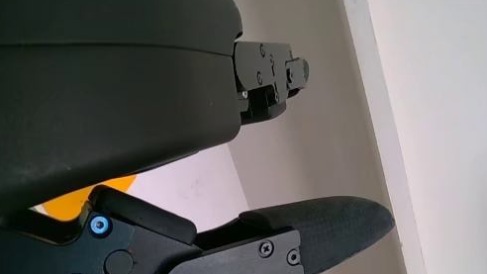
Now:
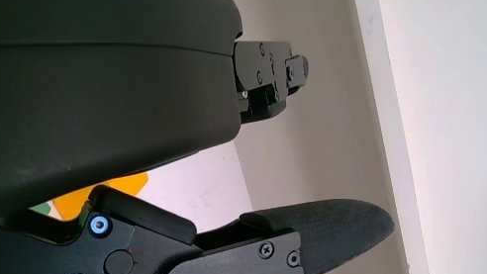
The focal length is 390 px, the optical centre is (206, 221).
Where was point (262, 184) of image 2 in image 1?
[254, 172]
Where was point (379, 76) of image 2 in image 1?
[366, 58]
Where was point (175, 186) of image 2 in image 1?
[166, 179]
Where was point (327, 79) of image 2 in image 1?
[314, 63]
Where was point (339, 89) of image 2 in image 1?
[326, 73]
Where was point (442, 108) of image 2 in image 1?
[430, 88]
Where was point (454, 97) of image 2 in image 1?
[442, 76]
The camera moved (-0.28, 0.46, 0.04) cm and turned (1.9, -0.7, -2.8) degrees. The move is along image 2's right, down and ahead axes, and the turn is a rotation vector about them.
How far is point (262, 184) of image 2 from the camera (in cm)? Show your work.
In image 1: (254, 172)
Lens distortion: small
Without the rotation = (254, 172) rotated by (-1.9, 0.7, 2.8) degrees = (261, 188)
Disparity in y = 188 − 184 = 4 px, too small to triangulate
Depth ≈ 60.2 cm
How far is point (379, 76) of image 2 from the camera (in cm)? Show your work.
In image 1: (366, 58)
Lens distortion: small
Without the rotation = (366, 58) rotated by (-1.9, 0.7, 2.8) degrees = (377, 80)
Disparity in y = 80 − 76 = 4 px, too small to triangulate
Depth ≈ 47.9 cm
